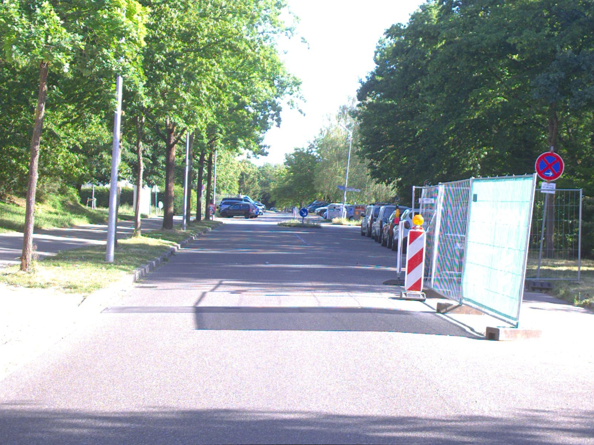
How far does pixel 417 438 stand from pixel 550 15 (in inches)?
1087

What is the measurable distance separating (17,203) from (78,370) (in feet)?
165

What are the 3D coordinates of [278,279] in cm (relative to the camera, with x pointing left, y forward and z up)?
(38, 2629, -118)

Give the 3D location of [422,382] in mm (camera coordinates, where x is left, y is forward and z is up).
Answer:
(-1104, 11235, -1402)

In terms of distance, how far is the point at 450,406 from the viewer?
32.5 ft

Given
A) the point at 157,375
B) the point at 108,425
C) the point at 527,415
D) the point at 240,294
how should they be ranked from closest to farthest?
the point at 108,425 < the point at 527,415 < the point at 157,375 < the point at 240,294

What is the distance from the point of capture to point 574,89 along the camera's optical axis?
120ft

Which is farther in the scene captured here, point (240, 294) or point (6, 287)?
point (240, 294)

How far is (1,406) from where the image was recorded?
965 centimetres

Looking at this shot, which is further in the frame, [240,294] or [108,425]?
[240,294]

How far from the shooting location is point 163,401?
1008 centimetres

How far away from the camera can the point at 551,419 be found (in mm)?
9519

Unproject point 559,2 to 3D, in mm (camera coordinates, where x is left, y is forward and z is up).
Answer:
(-7058, 34188, 5880)

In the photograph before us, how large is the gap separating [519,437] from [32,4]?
1606 cm

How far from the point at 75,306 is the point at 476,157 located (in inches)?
1259

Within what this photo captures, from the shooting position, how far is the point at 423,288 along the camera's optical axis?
21423 millimetres

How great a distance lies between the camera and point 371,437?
28.1ft

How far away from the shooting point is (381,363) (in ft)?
40.9

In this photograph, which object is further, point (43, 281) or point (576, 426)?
point (43, 281)

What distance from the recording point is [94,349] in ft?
44.3

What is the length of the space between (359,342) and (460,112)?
31919mm

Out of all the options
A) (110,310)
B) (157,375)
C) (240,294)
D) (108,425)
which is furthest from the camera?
(240,294)

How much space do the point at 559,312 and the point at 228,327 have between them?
6.99 m
